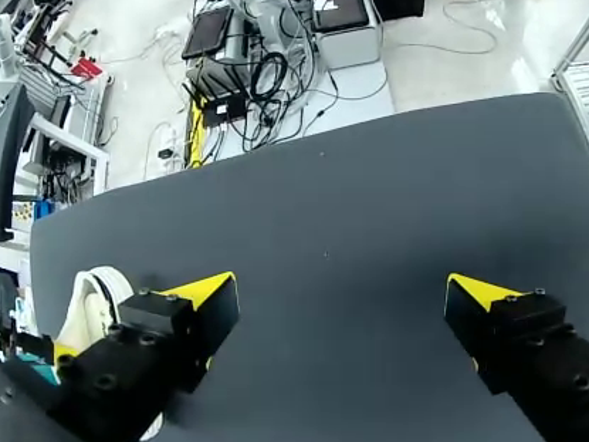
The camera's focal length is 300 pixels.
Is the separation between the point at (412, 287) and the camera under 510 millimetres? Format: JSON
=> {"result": true}
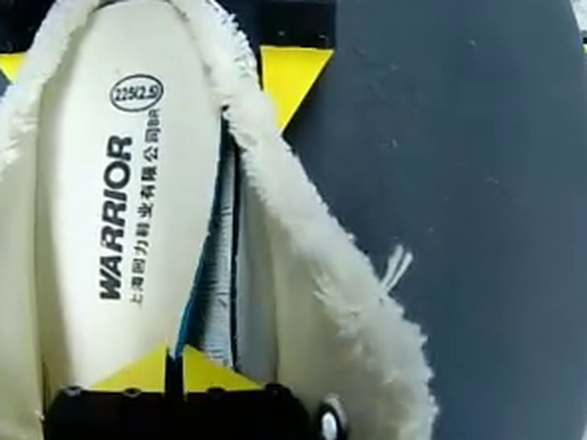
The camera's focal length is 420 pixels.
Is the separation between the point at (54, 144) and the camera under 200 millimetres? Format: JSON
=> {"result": true}
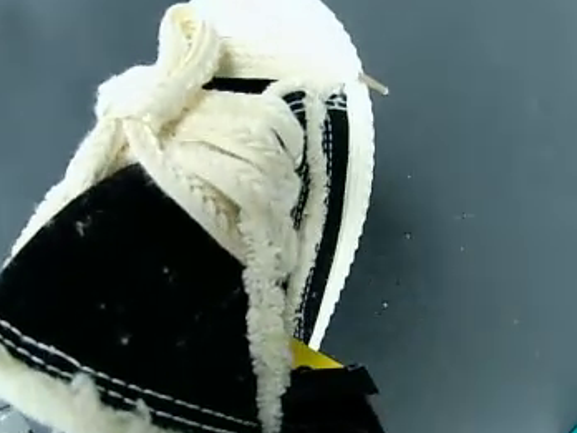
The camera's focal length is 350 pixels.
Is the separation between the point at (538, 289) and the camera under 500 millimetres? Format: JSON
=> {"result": true}
